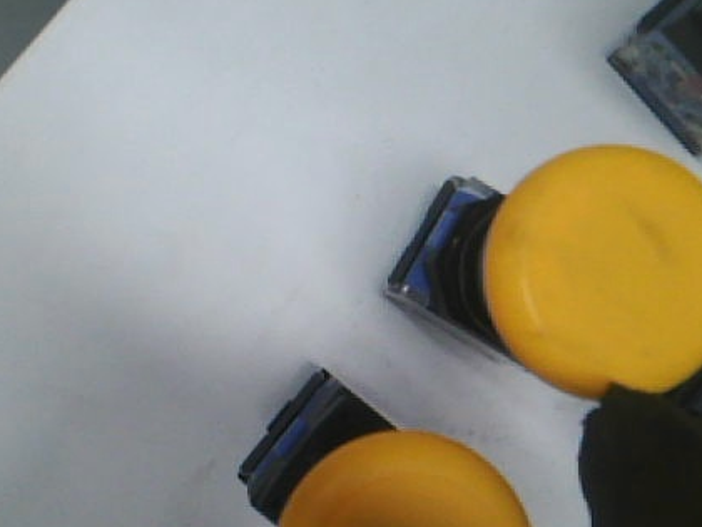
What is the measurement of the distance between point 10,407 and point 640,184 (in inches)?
5.43

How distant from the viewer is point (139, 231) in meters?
0.186

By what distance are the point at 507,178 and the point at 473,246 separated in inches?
1.68

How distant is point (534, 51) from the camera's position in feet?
0.662

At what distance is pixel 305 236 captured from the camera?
19.2 cm

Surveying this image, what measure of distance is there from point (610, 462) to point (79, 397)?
123 millimetres

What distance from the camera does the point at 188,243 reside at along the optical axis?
188 millimetres

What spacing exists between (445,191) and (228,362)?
0.206 feet

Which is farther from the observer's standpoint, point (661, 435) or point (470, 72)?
point (470, 72)

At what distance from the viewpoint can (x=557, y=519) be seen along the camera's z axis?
0.651 feet

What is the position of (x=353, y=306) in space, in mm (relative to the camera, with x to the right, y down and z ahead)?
(1, 10, 193)

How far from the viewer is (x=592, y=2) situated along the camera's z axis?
0.671ft

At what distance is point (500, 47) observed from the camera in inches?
7.90

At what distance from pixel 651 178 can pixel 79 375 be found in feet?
0.413

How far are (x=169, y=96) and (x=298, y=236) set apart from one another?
4.4 centimetres

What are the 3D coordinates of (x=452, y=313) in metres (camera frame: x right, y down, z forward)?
(0.021, 0.010, 0.172)

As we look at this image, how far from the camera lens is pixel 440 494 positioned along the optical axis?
118 millimetres

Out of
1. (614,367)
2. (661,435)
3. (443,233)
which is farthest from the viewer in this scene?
(443,233)

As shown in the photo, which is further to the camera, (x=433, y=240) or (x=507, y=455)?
(x=507, y=455)

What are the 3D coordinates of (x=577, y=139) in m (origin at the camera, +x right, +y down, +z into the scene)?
(0.054, -0.030, 0.202)

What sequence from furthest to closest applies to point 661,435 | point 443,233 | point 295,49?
point 295,49 → point 443,233 → point 661,435

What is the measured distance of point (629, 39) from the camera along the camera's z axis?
7.68 inches
